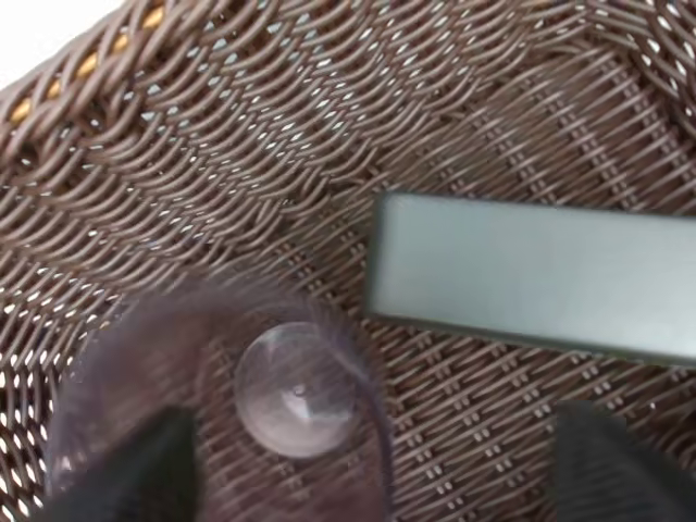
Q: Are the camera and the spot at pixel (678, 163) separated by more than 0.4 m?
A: no
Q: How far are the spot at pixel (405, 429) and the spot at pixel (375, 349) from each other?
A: 0.031 m
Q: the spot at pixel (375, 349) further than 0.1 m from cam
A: yes
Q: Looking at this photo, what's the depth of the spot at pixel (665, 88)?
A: 0.231 m
